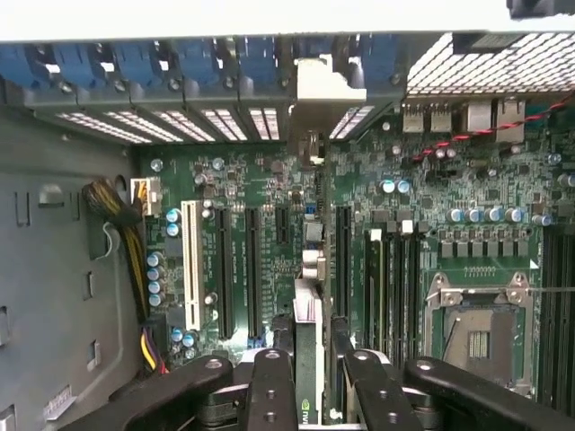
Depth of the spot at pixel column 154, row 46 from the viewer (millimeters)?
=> 117 millimeters
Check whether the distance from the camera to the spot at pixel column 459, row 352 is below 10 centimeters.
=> no
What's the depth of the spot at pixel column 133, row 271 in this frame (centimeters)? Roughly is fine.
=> 23 centimeters
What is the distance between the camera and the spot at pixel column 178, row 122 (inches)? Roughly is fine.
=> 7 inches
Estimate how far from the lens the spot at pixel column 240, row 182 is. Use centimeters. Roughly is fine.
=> 24 centimeters
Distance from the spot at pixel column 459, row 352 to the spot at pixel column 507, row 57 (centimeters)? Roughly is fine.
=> 19 centimeters
